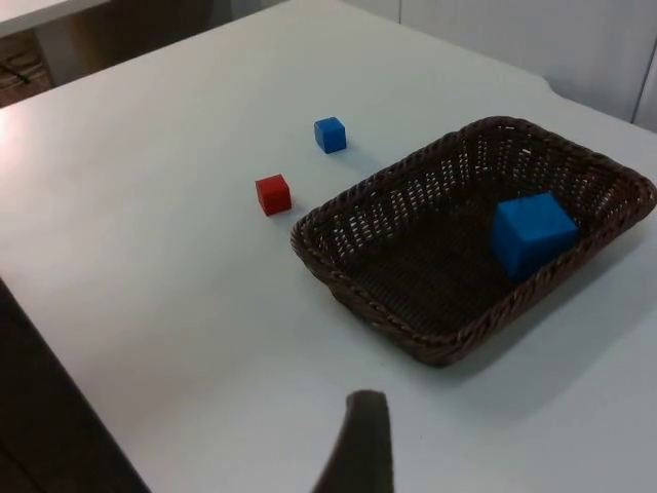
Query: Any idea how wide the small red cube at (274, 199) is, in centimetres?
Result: Just about 3.3 centimetres.
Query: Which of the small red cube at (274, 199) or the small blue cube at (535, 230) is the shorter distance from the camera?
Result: The small blue cube is the nearer one.
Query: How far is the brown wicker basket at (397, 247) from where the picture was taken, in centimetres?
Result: It's about 59.7 centimetres away.
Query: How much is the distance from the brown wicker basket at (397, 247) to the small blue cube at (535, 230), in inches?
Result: It's about 5.1 inches.
